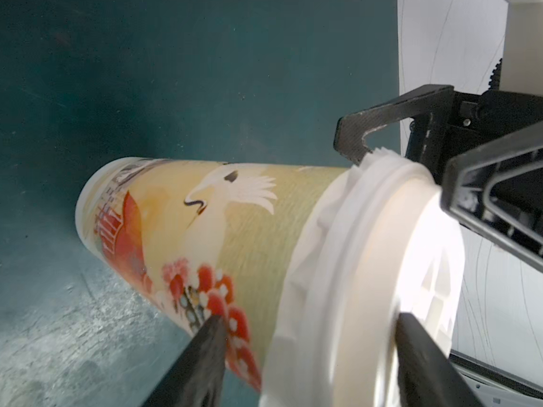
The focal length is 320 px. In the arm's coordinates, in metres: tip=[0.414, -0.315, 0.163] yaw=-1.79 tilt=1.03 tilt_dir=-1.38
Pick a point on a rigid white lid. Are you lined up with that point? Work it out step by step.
Rigid white lid: pixel (381, 255)
Where the gripper would land if lowered vertically: (103, 244)
Offset right in the picture ~ -0.001 m
Offset up in the picture ~ 0.028 m, after correcting for the viewing angle (in raw pixels, the point is below the landing spot)
Picture right, in the arm's axes = (cos(yaw), sin(yaw)) = (cos(-1.79), sin(-1.79)) = (-0.217, -0.976)
Picture up, in the arm's axes = (-sin(yaw), cos(yaw)) = (0.976, -0.217)
Move = offset right * picture right + offset up * picture up = -0.001 * (-0.217, -0.976) + 0.028 * (0.976, -0.217) = (0.028, -0.005) m
Target = tip + move = (0.414, -0.315) + (0.028, -0.005) = (0.442, -0.320) m
Length of the move = sqrt(0.028**2 + (-0.005)**2) = 0.028 m
Lined up (within 0.02 m)? 0.028 >= 0.02, so no
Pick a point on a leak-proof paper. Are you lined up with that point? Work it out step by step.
Leak-proof paper: pixel (292, 314)
Where the gripper would land if lowered vertically: (103, 244)
Offset right in the picture ~ -0.015 m, after correcting for the viewing angle (in raw pixels, the point is right of the landing spot)
Offset up in the picture ~ 0.016 m, after correcting for the viewing angle (in raw pixels, the point is below the landing spot)
Picture right, in the arm's axes = (cos(yaw), sin(yaw)) = (cos(-1.79), sin(-1.79)) = (-0.217, -0.976)
Picture up, in the arm's axes = (-sin(yaw), cos(yaw)) = (0.976, -0.217)
Move = offset right * picture right + offset up * picture up = -0.015 * (-0.217, -0.976) + 0.016 * (0.976, -0.217) = (0.019, 0.011) m
Target = tip + move = (0.414, -0.315) + (0.019, 0.011) = (0.433, -0.304) m
Length of the move = sqrt(0.019**2 + 0.011**2) = 0.022 m
Lined up (within 0.02 m)? 0.022 >= 0.02, so no
